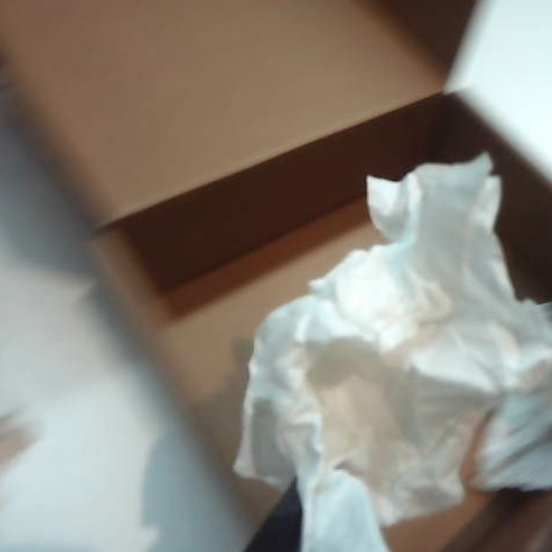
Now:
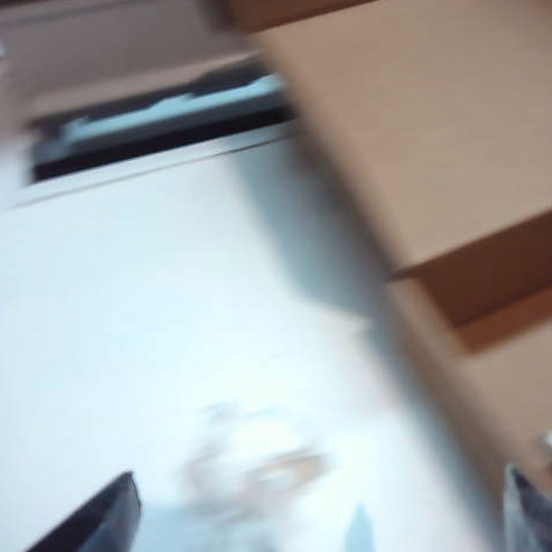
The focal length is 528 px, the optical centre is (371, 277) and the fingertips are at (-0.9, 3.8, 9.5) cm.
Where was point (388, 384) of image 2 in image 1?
[110, 345]
